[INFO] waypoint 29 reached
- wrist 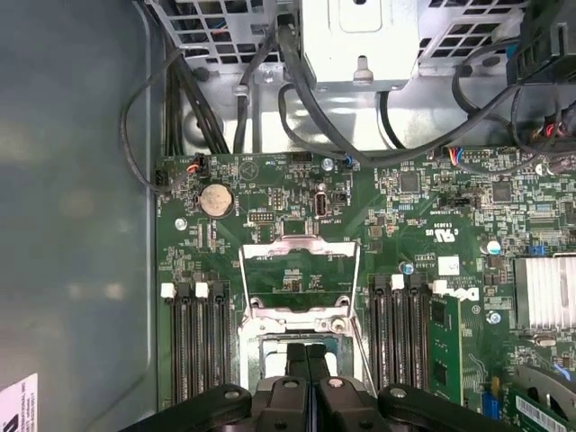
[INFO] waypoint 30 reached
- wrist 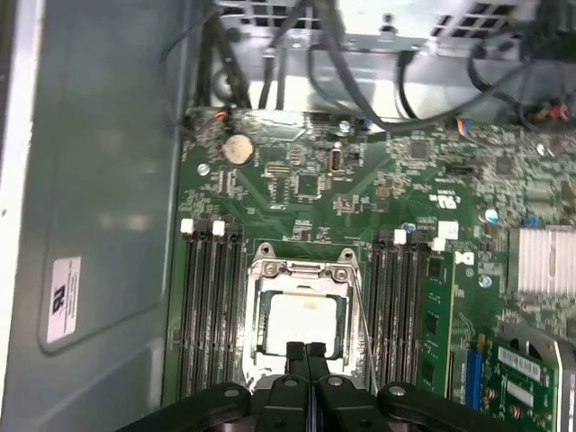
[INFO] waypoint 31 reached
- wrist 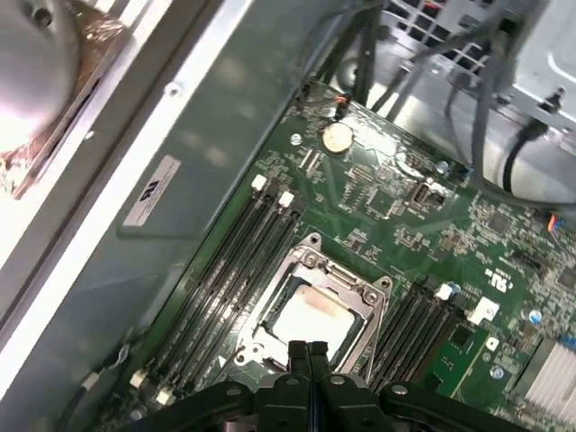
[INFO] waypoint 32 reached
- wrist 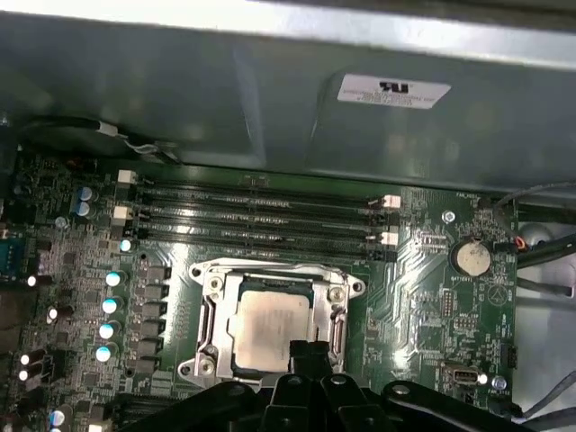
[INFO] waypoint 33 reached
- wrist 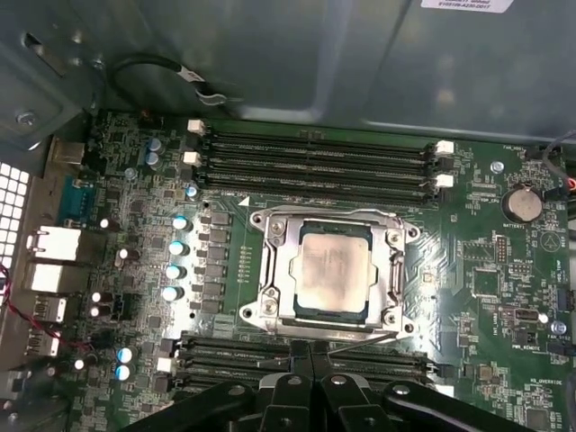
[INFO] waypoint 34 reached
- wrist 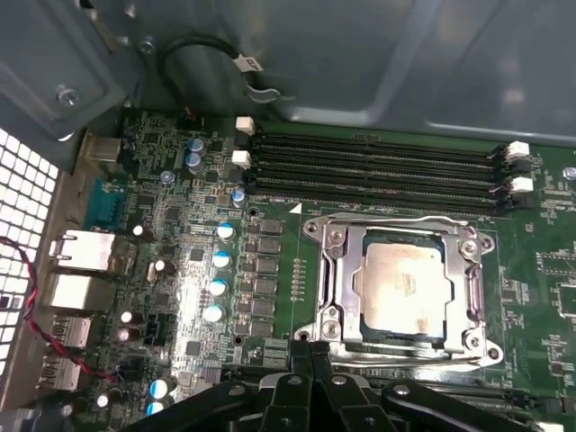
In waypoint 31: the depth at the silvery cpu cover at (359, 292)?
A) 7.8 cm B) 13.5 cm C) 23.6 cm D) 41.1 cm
C
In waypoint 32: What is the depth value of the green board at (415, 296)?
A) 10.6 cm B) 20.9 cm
B
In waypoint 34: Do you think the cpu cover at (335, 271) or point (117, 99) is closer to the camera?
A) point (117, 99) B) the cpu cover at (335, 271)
A
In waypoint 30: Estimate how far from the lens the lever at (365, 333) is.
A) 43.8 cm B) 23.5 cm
B
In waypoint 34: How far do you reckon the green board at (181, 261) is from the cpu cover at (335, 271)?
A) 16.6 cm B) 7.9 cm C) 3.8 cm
B
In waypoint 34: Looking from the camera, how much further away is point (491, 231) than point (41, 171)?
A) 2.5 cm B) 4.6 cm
B
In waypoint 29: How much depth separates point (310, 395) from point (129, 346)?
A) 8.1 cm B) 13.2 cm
A
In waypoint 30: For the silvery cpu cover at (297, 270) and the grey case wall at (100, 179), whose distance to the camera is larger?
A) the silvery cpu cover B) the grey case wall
A
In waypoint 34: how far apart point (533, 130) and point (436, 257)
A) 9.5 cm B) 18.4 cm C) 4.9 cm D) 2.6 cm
A
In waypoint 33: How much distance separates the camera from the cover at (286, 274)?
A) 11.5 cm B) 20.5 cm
B
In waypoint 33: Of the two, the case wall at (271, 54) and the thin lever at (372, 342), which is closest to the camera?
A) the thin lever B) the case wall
B
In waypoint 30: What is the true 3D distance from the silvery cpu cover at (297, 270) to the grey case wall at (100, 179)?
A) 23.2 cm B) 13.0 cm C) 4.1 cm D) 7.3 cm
B
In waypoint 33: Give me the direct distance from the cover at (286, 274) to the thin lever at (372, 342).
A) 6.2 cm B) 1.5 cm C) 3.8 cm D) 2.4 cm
A
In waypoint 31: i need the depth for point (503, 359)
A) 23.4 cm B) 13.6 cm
A
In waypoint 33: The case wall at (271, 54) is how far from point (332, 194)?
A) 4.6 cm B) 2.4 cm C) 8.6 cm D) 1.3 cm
C
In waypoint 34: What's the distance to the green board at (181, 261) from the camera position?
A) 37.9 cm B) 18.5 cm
B
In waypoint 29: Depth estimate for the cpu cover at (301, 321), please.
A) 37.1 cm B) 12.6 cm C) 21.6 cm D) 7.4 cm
C
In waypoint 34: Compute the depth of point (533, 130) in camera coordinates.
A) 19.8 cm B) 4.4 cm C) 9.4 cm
A
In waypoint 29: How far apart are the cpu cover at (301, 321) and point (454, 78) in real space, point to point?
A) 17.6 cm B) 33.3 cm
A
